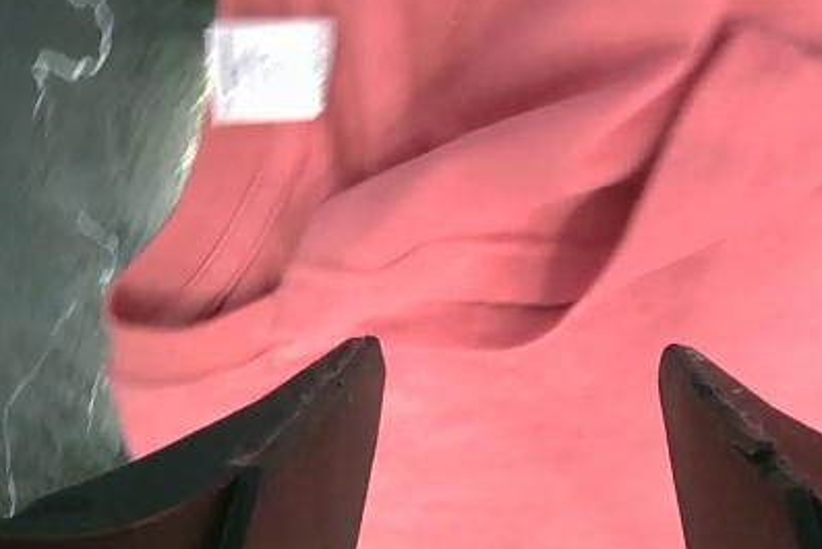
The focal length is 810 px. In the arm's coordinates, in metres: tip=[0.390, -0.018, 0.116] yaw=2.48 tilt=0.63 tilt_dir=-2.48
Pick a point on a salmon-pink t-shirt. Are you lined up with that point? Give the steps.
Salmon-pink t-shirt: pixel (779, 65)
Going straight down, the gripper lands at: (468, 243)
Error right in the image ≈ 0.091 m
Error up in the image ≈ 0.053 m
Image right, in the arm's axes = (cos(yaw), sin(yaw)) = (cos(2.48), sin(2.48)) = (-0.789, 0.614)
Image up, in the arm's axes = (-sin(yaw), cos(yaw)) = (-0.614, -0.789)
Move = error right × image right + error up × image up = 0.091 × (-0.789, 0.614) + 0.053 × (-0.614, -0.789) = (-0.104, 0.014) m
Target = tip + move = (0.390, -0.018) + (-0.104, 0.014) = (0.286, -0.004) m
Length of the move = √((-0.104)² + 0.014²) = 0.105 m
Lined up (within 0.02 m)? 0.105 ≥ 0.02, so no
